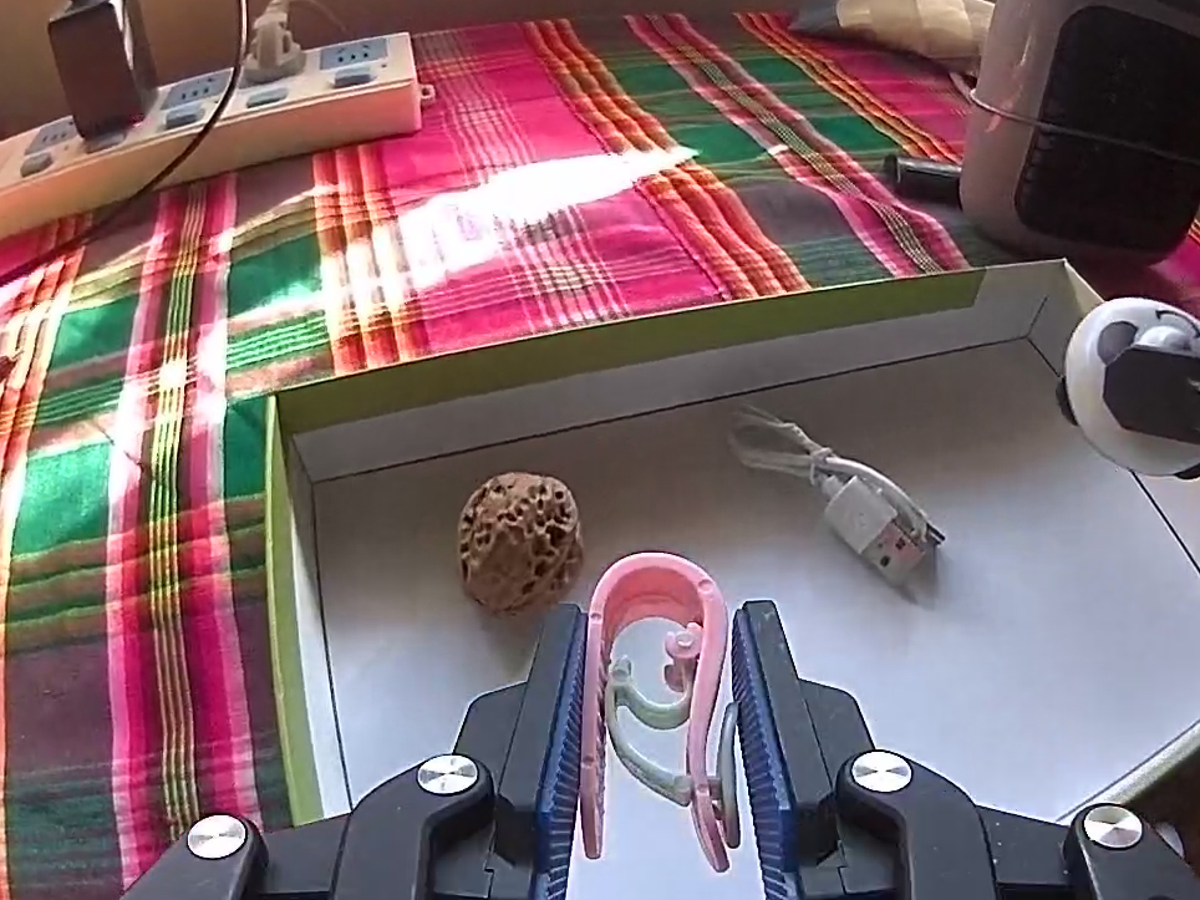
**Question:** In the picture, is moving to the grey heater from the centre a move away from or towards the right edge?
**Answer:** Towards.

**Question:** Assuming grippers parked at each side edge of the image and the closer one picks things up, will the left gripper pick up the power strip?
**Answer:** Yes.

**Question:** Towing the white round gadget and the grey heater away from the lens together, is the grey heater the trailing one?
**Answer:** No.

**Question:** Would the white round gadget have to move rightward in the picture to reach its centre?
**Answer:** No.

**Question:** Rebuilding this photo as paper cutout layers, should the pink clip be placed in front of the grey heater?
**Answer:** Yes.

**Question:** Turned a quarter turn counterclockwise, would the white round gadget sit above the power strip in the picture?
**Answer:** Yes.

